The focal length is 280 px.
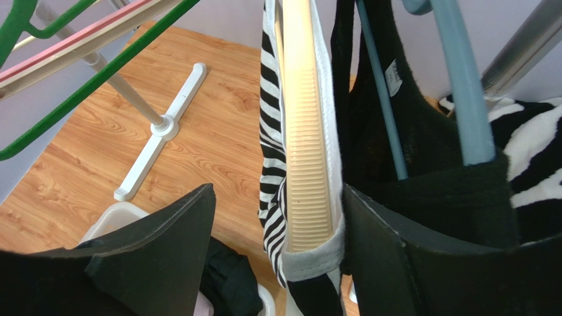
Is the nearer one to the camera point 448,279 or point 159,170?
point 448,279

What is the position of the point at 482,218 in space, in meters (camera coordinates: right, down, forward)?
(0.075, 0.023, 0.103)

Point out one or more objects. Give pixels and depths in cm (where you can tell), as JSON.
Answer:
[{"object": "strap", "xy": [315, 256], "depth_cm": 12.1}, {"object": "cream hanger", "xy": [304, 164]}]

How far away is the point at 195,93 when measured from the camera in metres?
0.698

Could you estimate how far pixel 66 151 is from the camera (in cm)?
69.0

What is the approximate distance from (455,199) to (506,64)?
0.119 meters

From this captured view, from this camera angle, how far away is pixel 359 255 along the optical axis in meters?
0.109

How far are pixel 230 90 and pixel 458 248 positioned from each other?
673 millimetres

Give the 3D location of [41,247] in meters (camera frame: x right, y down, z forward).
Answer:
(-0.509, 0.194, 0.603)

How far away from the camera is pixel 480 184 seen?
0.336 ft

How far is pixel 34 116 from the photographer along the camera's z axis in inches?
27.39

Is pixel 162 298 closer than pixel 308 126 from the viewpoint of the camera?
Yes

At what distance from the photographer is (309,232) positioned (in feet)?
0.403

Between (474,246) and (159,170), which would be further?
(159,170)

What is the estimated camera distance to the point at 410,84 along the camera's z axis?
0.187 m

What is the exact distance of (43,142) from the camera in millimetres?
707

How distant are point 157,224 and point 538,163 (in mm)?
495

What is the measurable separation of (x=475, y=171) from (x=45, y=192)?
0.829 m
